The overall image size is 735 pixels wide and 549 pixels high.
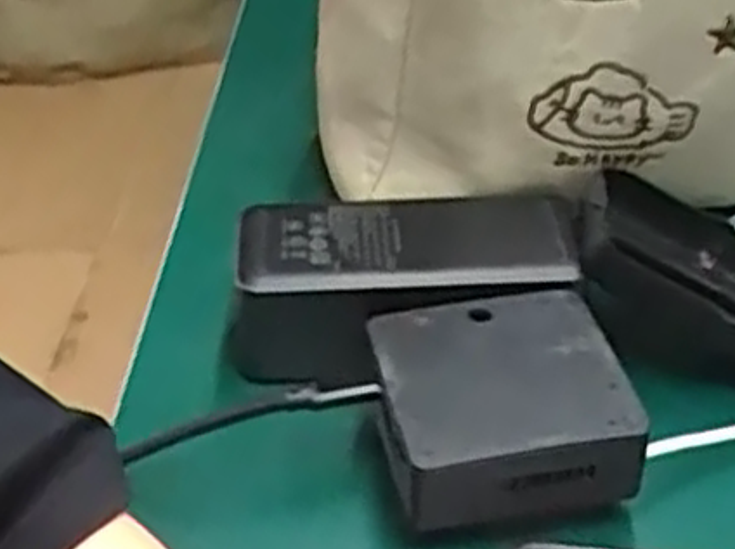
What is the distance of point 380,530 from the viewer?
39.1 cm

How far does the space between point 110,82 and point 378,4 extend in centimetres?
167.6

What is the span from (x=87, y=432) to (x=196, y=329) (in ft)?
0.444

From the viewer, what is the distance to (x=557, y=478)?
36.6 cm

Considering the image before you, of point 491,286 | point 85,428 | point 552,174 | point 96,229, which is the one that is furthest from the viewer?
point 96,229

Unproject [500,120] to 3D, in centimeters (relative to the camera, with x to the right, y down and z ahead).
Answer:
(5.3, -6.2, 46.7)

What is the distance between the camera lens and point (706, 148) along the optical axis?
482 mm

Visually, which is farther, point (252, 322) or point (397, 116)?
point (397, 116)

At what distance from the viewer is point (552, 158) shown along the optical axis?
472 millimetres

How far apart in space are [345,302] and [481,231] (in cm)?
6.7

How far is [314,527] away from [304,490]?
17 millimetres

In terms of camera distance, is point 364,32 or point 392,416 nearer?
point 392,416

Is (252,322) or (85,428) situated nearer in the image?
(85,428)

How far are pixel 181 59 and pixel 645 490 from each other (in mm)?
1765

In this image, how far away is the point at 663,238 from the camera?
1.479 feet

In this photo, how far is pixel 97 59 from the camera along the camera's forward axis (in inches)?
83.54

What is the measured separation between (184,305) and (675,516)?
0.653 feet

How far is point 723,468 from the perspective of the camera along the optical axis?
1.325ft

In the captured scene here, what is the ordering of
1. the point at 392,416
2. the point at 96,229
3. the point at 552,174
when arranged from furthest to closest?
the point at 96,229, the point at 552,174, the point at 392,416

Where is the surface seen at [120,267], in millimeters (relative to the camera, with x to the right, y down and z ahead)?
(-373, -10, 1737)

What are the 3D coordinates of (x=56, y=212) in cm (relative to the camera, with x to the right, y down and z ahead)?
(-50.3, -10.1, 185.1)

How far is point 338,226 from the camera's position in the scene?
1.446ft

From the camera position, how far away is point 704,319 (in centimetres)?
42.0
